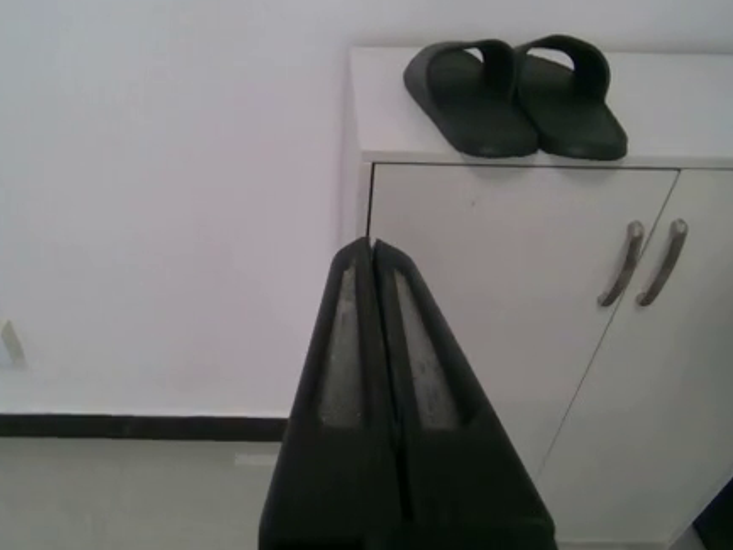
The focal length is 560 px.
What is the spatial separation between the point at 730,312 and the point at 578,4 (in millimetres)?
357

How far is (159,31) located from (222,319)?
1.337 ft

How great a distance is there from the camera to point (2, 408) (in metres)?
0.89

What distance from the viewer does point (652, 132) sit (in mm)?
457

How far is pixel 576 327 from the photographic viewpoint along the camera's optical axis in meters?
0.52

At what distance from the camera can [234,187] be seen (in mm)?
688

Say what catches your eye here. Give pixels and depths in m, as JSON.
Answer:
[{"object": "handles", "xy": [625, 264], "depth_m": 0.468}]

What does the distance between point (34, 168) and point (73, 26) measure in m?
0.19

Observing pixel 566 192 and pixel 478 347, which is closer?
pixel 566 192

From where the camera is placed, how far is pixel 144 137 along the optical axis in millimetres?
638

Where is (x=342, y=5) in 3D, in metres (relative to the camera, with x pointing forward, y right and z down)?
(0.585, -0.027, -0.286)

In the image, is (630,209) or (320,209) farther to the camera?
(320,209)

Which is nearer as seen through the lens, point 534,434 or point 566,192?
point 566,192

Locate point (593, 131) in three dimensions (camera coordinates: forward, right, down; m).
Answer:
(0.411, 0.163, -0.104)

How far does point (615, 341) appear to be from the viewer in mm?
539

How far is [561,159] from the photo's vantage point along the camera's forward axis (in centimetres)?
41.1

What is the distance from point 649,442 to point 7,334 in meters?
0.88

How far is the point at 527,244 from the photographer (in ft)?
1.50
